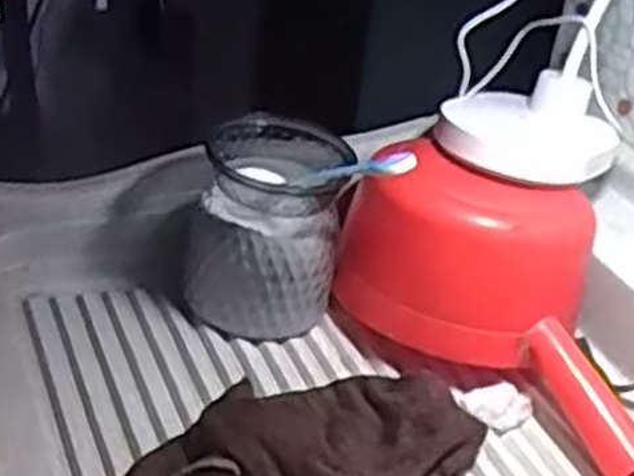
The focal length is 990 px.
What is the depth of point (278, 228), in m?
0.634
